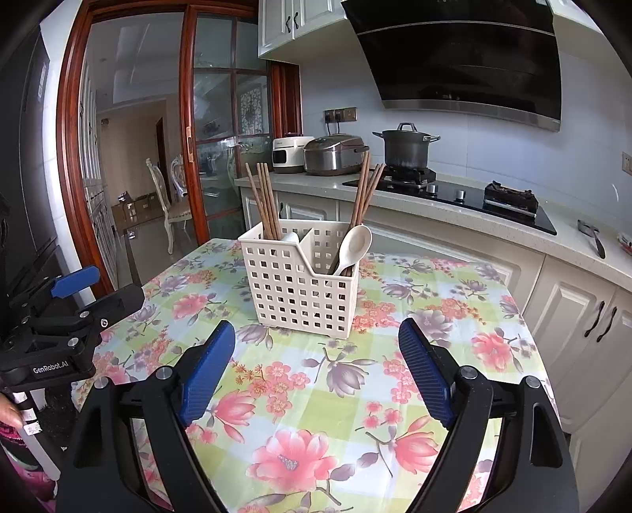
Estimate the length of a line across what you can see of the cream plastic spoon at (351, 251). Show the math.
Physical span ≈ 3.1 cm
Opposite edges: (340, 245), (362, 257)
Span in the image = √((362 - 340)² + (257 - 245)²) = 25 px
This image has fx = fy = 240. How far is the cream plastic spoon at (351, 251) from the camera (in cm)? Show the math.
Distance = focal length × physical span / span in the image = 240 × 3.1 / 25 = 29.8 cm
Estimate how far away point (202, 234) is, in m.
1.423
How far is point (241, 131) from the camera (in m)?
1.449
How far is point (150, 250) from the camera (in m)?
2.599
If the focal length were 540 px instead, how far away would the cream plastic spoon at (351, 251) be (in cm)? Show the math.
Distance = focal length × physical span / span in the image = 540 × 3.1 / 25 = 67.0 cm
